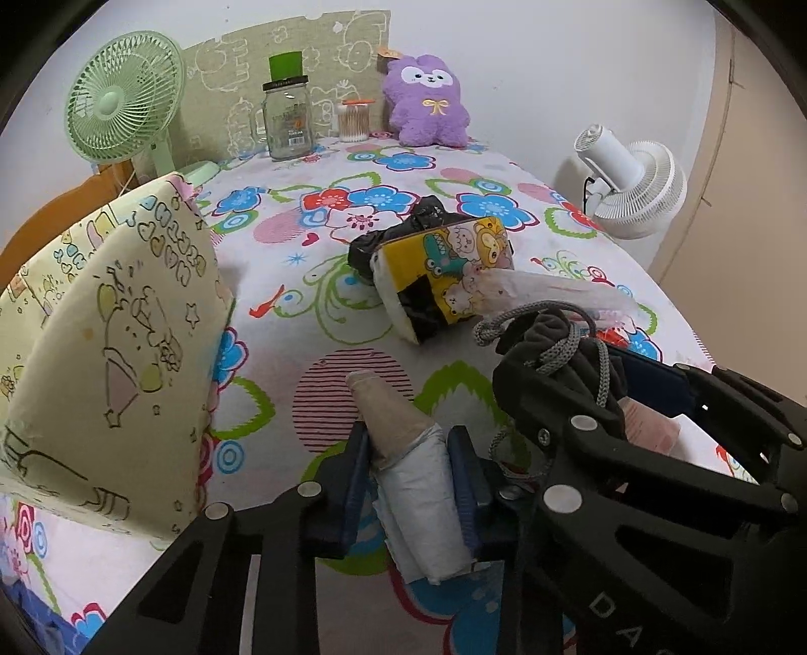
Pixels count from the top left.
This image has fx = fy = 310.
Pulling the white fan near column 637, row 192 toward the side edge of the photo it's closest to: right or left?
A. right
B. left
A

With image x growing to the right, if the target is the yellow cartoon pouch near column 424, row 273 and the gripper is at the white fan, is the error (target x minus gripper x) positive or negative?
A. positive
B. negative
B

If two balls were rolled at equal speed straight from the camera, one to the yellow cartoon pouch and one to the purple plush toy, which object would be hit later, the yellow cartoon pouch or the purple plush toy?
A. the purple plush toy
B. the yellow cartoon pouch
A

